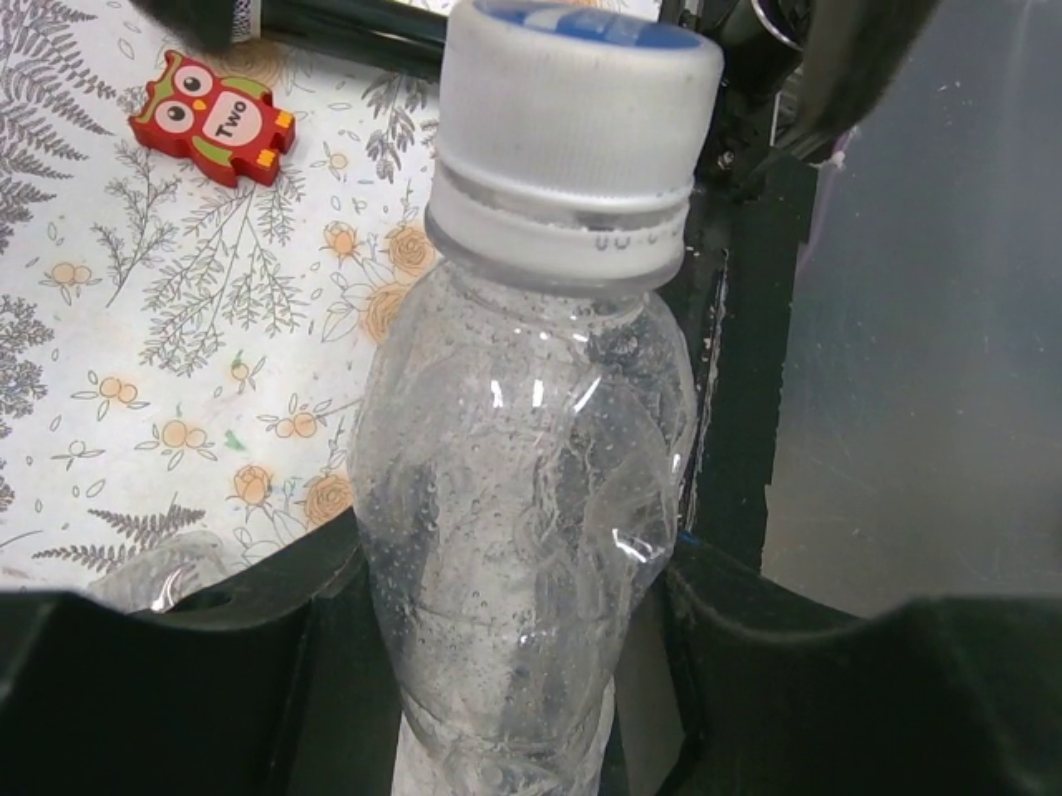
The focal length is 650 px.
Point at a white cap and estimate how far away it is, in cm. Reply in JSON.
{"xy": [576, 108], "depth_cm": 6.1}
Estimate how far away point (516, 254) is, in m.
0.071
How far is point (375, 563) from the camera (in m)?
0.091
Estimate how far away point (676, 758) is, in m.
0.076
